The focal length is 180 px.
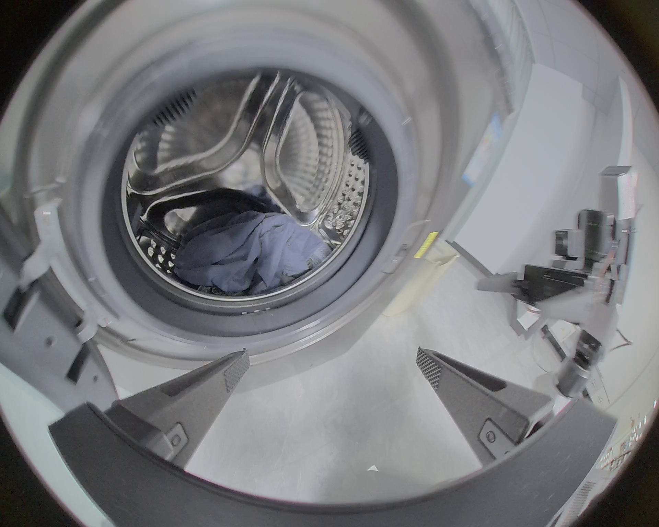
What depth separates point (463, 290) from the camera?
1.273 meters

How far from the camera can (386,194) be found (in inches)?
7.18

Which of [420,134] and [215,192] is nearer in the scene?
[420,134]

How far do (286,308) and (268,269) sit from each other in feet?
0.252

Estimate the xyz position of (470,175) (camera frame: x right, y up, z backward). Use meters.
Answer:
(0.211, 0.130, -0.204)

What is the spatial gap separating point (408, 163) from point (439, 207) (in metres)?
0.116

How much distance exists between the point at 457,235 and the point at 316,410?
247.6cm

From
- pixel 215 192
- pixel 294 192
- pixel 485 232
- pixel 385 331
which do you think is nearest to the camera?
pixel 215 192

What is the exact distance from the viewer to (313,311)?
28.3 centimetres

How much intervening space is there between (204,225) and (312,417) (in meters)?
0.562

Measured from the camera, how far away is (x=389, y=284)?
0.319m

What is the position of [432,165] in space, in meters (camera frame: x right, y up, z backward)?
(0.115, 0.108, -0.165)

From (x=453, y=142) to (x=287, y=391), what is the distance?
25.29 inches

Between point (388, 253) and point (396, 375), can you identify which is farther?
point (396, 375)

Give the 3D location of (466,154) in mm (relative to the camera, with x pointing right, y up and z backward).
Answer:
(176, 139, -168)

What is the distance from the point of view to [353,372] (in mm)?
545

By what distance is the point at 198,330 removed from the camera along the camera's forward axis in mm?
185

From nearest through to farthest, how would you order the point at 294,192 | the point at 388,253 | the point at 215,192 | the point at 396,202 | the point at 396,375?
1. the point at 396,202
2. the point at 388,253
3. the point at 215,192
4. the point at 294,192
5. the point at 396,375

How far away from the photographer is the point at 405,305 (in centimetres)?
77.9

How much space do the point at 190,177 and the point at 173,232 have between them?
0.133 metres

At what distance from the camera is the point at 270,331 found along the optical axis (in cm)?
25.0

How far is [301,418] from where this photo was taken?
390mm

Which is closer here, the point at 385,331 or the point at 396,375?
the point at 396,375
